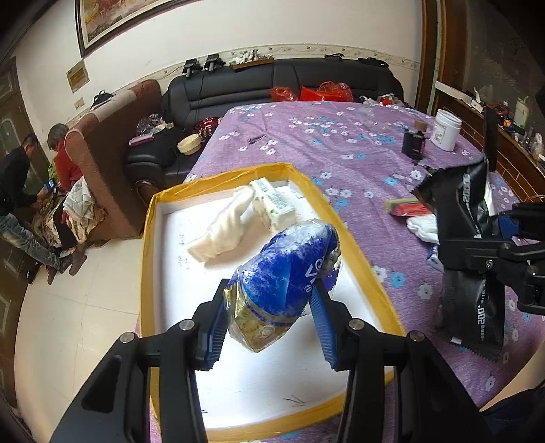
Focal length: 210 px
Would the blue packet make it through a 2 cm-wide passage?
no

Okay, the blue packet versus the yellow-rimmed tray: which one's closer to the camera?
blue packet

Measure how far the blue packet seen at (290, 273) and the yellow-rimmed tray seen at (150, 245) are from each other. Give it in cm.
20.6

